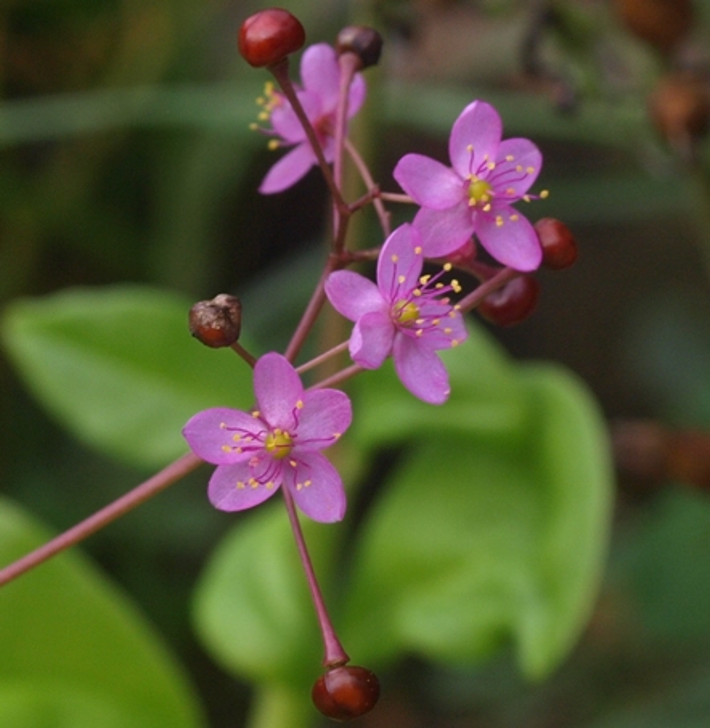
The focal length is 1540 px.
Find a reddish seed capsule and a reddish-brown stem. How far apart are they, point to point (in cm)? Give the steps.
Reddish seed capsule: pixel (270, 37), depth ~ 10.0 cm
Reddish-brown stem: pixel (315, 592), depth ~ 9.6 cm
Offset in the image plane ~ 3.6 cm
Depth offset = 10.0 - 9.6 = 0.4 cm
Distance = sqrt(offset in the image plane**2 + depth offset**2) = sqrt(3.6**2 + 0.4**2) = 3.6 cm
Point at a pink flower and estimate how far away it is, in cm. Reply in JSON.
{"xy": [400, 315], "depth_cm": 10.1}
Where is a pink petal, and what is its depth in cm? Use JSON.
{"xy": [474, 137], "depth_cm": 10.3}
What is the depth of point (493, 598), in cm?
14.7
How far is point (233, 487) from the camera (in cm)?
9.9
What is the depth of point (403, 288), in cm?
9.9
